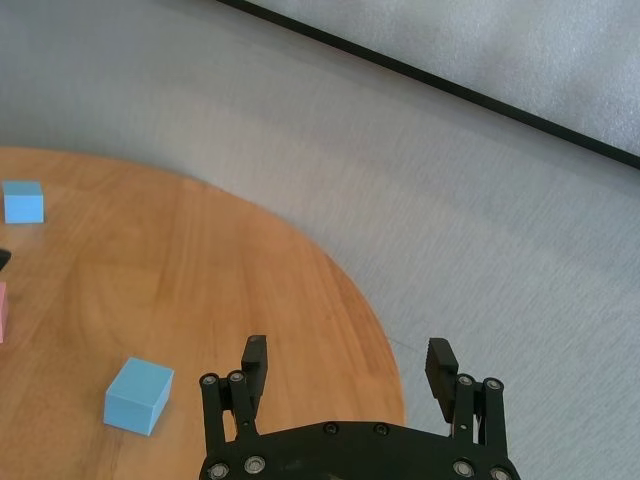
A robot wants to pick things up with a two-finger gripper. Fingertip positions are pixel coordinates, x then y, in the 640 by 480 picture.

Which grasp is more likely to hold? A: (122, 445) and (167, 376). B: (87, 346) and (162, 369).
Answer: A

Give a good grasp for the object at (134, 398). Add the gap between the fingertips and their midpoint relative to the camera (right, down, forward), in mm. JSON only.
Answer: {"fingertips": [[98, 391], [178, 417]], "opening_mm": 55, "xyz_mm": [-119, 107, 257]}

